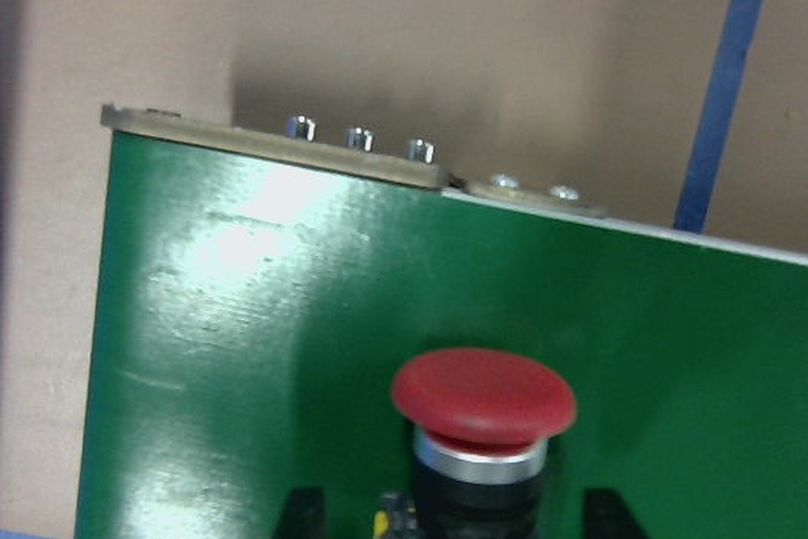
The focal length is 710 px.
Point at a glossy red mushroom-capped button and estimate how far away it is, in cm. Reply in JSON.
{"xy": [470, 395], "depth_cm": 15.3}
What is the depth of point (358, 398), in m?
0.17
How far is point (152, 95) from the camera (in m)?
0.23
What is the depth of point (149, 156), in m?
0.16
